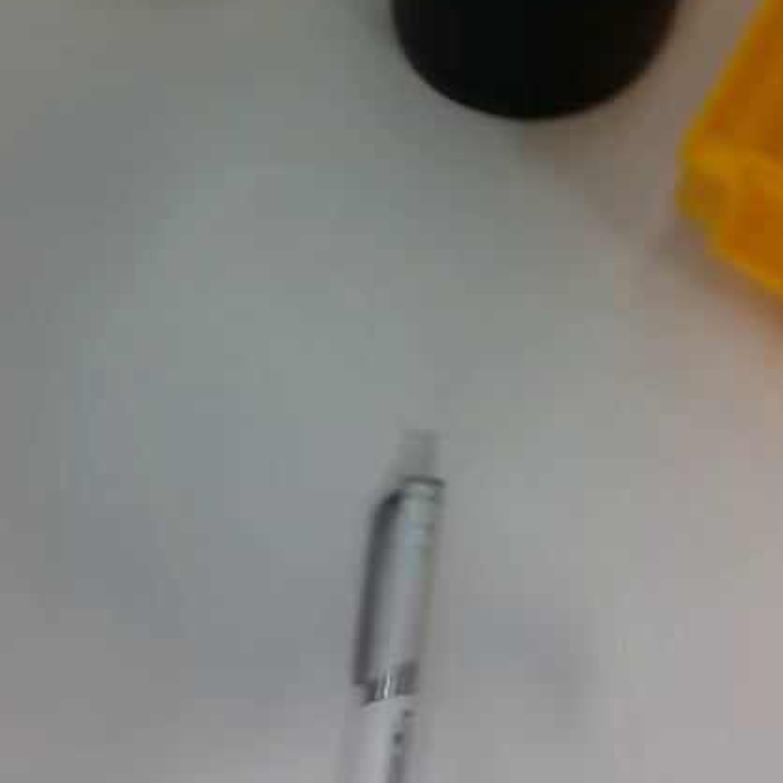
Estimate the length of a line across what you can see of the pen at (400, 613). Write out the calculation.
Physical span ≈ 1.4 cm
Edge pixels: (362, 608), (423, 616)
Apparent span = √((423 − 362)² + (616 − 608)²) = 62 px
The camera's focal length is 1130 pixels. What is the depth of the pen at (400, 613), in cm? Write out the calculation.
Distance = focal length × physical span ÷ apparent span = 1130 × 1.4 ÷ 62 = 25.5 cm
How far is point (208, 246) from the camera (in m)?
0.30
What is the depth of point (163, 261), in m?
0.30
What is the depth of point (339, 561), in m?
0.27
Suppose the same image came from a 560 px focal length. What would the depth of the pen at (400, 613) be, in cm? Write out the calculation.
Distance = focal length × physical span ÷ apparent span = 560 × 1.4 ÷ 62 = 12.6 cm
